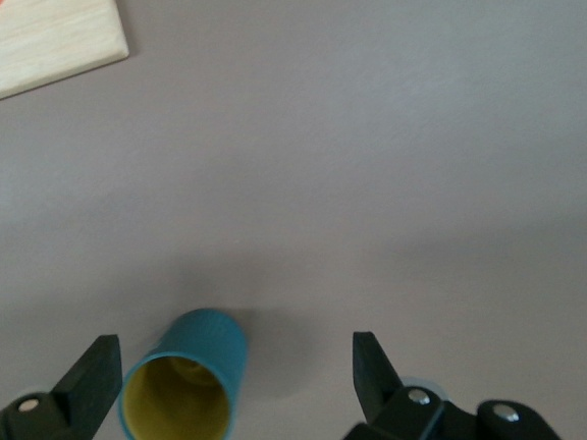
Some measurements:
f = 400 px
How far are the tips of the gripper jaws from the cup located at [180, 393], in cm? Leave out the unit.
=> 19.8
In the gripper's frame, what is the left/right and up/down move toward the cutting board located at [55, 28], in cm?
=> left 16.7 and up 18.4
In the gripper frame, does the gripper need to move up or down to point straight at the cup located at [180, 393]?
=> down
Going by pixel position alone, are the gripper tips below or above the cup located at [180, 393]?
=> above
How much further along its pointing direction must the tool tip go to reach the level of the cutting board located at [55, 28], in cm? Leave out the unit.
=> 19.7
